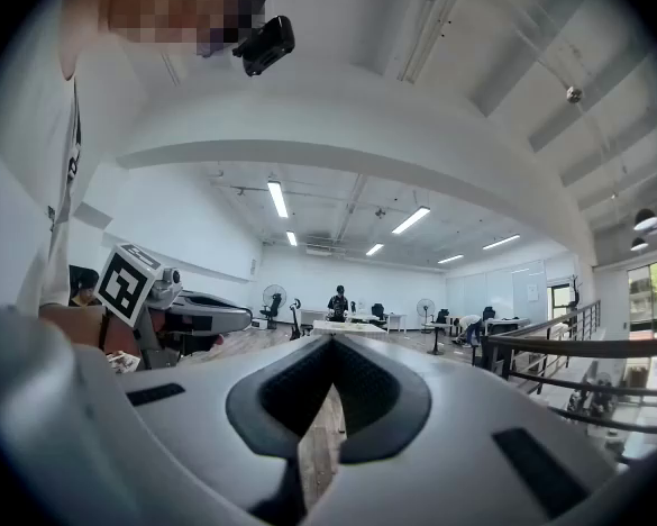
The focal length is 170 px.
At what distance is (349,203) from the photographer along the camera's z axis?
3.983 m

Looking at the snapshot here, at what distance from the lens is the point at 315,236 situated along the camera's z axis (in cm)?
630.9

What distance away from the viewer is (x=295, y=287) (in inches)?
251.37

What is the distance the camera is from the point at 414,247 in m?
6.583

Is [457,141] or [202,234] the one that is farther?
[202,234]

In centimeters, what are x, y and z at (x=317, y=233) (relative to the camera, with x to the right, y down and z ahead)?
(-40.7, -107.1, 602.2)

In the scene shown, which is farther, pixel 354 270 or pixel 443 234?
pixel 354 270

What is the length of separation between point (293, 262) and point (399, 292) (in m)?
4.436

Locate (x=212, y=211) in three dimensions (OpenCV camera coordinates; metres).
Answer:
(-2.659, -1.144, 3.375)

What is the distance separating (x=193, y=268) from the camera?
313.4 centimetres

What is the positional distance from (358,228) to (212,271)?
14.637ft

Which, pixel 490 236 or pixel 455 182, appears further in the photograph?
pixel 490 236

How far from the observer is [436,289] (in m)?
6.731

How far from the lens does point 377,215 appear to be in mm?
3157

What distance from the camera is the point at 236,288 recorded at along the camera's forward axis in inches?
196.85

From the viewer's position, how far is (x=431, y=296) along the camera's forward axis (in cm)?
670.7

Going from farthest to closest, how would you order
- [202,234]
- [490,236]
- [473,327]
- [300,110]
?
[490,236]
[473,327]
[202,234]
[300,110]

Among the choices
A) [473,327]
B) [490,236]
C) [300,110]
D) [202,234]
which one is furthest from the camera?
[490,236]

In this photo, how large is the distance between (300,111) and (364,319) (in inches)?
210.83

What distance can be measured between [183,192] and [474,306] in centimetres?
908.0

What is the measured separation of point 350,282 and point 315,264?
5.124ft

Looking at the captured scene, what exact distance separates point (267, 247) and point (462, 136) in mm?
6505

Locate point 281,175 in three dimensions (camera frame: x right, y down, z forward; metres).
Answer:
(-0.990, -1.798, 3.212)
